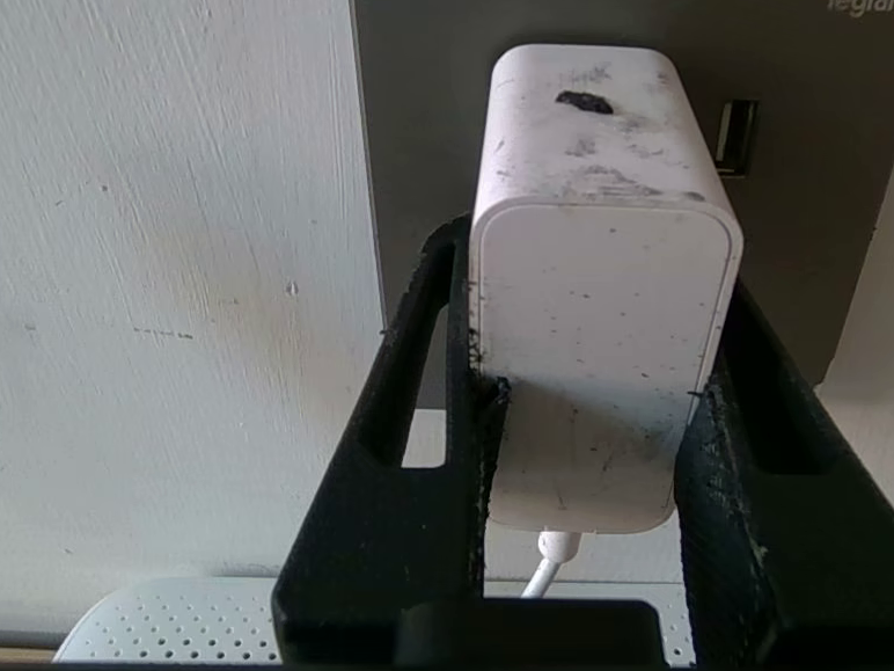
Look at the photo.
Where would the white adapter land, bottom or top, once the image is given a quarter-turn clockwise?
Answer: Bottom
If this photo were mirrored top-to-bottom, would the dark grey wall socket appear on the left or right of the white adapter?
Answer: Right
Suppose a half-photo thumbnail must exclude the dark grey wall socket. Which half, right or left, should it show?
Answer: Left
